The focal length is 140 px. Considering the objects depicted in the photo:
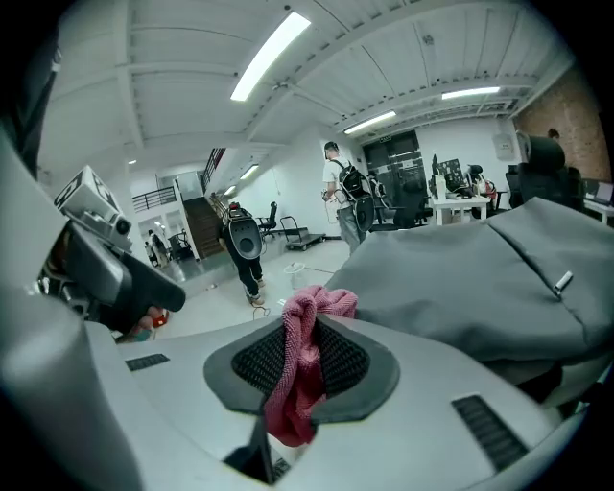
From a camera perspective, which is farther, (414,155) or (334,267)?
(414,155)

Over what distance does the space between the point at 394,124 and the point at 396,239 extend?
511.5 centimetres

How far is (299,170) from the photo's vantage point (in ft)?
11.89

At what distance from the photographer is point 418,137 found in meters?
3.15

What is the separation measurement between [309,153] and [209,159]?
4562 millimetres

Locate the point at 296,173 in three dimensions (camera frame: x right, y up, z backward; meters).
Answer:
(-0.188, 1.889, -3.711)

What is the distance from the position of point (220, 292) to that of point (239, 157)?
3.71m

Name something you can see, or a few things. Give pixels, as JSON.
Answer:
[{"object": "cloth", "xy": [300, 375]}, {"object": "backpack", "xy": [481, 278]}]

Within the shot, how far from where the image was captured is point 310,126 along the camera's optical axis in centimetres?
293.5

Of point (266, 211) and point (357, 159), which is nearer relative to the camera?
point (357, 159)

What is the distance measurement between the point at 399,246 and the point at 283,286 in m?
1.91

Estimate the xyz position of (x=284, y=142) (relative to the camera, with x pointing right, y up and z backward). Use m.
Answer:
(-0.523, 2.710, -3.450)

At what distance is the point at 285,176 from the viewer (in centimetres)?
404.1

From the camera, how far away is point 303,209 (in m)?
4.00

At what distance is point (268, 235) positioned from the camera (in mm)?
4969

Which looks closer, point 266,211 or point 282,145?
point 282,145

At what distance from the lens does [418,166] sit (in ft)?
11.60

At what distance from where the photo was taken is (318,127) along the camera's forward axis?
9.690 ft
